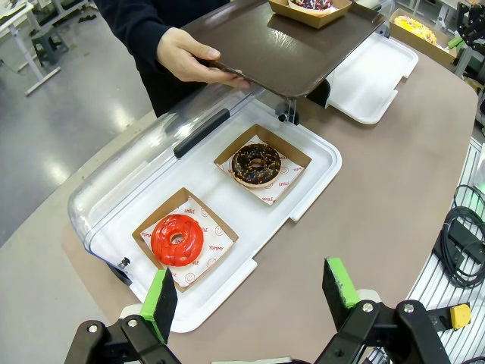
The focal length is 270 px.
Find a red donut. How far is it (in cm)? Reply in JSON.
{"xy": [180, 254], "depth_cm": 42.6}
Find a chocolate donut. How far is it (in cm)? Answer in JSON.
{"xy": [256, 162], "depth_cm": 51.5}
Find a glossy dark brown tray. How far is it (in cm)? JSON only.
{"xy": [285, 56], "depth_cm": 39.6}
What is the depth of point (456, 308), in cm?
46.9
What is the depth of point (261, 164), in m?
0.511
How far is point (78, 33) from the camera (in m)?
2.522
